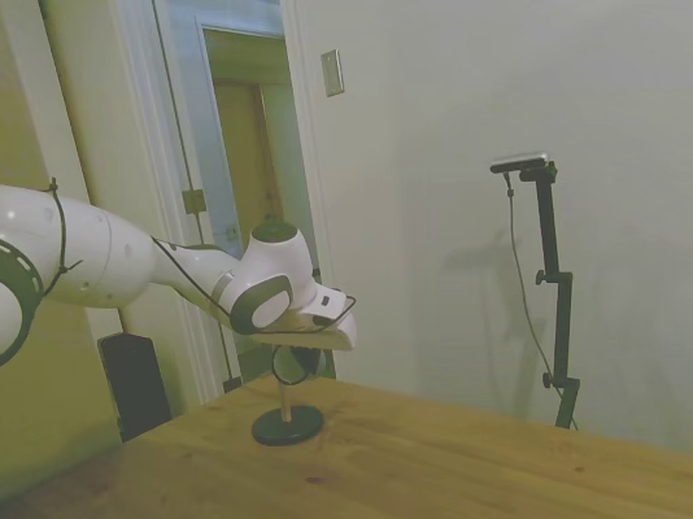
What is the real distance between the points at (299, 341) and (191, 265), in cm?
24.4
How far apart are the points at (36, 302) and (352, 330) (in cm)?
52.2
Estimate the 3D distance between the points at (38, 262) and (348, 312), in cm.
49.7
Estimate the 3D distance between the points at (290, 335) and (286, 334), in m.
0.007
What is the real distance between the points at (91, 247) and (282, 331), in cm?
43.3
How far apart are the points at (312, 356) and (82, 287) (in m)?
0.49
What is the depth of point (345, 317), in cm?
86.9
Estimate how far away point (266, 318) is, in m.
0.75
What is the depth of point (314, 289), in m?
0.84
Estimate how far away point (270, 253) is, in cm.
73.7
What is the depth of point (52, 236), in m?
0.48
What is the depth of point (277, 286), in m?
0.74
